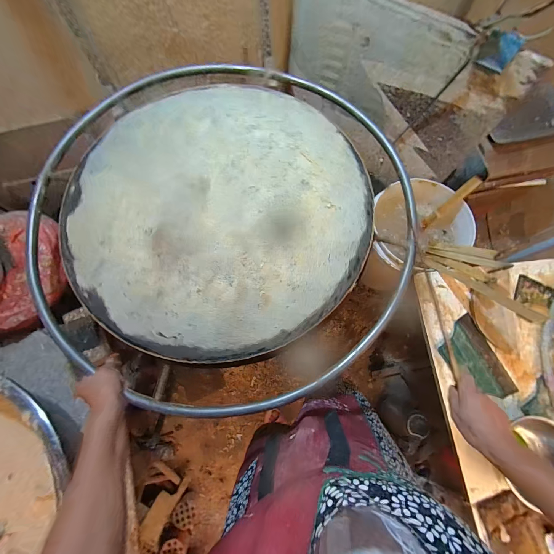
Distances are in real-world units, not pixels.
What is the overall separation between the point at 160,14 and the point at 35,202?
548 mm

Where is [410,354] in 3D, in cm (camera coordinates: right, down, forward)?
(65.6, 38.3, 124.8)

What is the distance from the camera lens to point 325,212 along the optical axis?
0.519 meters

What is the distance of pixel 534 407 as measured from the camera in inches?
22.92

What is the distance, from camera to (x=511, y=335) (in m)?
0.613

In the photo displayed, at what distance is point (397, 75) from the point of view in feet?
2.191

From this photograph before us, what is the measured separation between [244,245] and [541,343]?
742 millimetres

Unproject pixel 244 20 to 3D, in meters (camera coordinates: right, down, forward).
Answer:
(-0.086, -0.686, 0.678)

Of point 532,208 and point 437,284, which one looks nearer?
point 437,284

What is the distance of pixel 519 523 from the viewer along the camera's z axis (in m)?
0.514

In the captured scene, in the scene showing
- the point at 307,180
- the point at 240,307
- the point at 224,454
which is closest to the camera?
the point at 240,307

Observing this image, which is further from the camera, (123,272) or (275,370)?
(275,370)

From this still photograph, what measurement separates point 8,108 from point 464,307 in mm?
1741

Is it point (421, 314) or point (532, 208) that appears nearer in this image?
point (421, 314)

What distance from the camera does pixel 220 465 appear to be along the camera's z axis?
115.3 cm

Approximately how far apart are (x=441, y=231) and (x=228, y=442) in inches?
48.60

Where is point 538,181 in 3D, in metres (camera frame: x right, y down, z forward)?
(1.080, -0.392, 1.047)

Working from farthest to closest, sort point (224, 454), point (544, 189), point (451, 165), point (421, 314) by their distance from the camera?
point (544, 189) > point (224, 454) > point (451, 165) > point (421, 314)

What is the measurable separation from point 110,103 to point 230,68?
320 mm

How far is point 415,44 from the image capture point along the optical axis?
0.599 m

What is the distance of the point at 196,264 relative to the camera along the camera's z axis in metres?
0.490

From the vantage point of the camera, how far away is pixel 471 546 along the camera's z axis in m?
0.191

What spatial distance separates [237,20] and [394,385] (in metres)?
1.459
